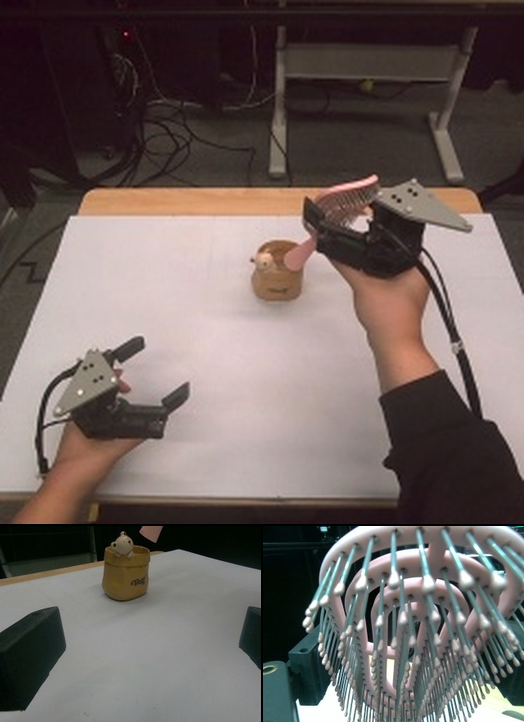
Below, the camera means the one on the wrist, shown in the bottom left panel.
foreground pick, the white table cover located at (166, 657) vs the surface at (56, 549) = The white table cover located at (166, 657).
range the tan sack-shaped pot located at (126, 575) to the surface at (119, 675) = 0.16 metres.
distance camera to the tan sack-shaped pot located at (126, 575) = 0.28 metres.
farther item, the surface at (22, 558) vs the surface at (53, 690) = The surface at (22, 558).
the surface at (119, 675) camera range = 0.17 metres.
